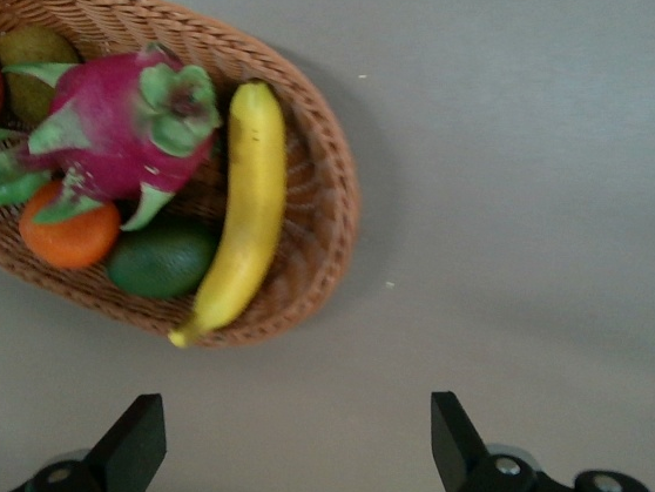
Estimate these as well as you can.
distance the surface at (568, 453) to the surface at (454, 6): 42.7 centimeters
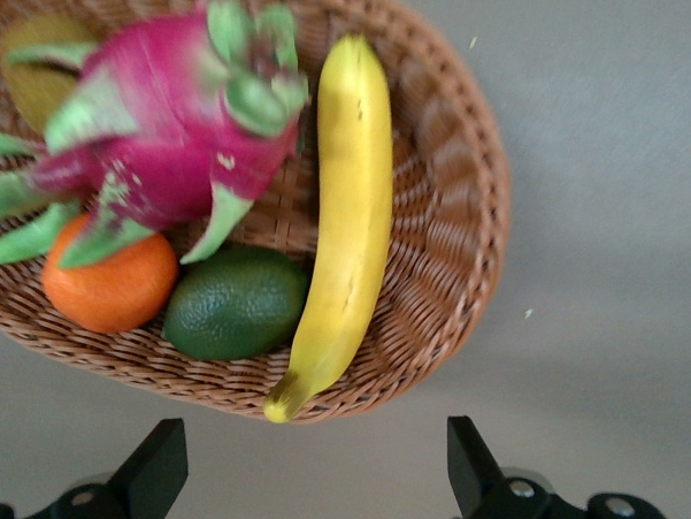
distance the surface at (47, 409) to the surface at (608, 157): 45.4 centimeters
